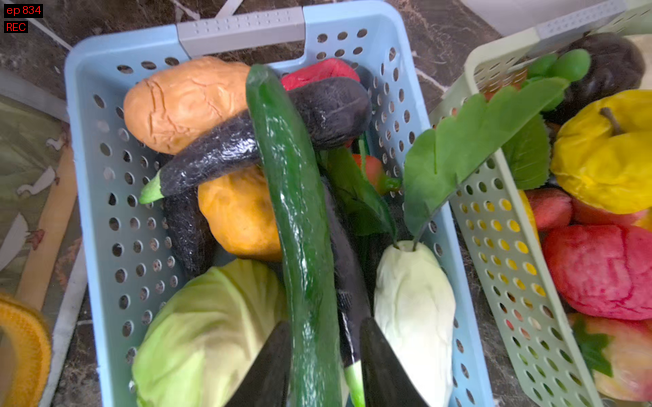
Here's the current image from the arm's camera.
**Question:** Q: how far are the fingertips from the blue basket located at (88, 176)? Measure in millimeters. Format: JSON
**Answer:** {"result_mm": 154}

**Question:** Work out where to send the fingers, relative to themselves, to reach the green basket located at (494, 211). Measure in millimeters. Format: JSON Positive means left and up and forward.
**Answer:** {"left_mm": -132, "up_mm": 3, "forward_mm": 90}

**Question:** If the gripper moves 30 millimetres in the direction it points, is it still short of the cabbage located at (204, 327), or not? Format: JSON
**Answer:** {"result": false}

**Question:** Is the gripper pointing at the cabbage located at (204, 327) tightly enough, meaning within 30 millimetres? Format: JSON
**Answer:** {"result": false}

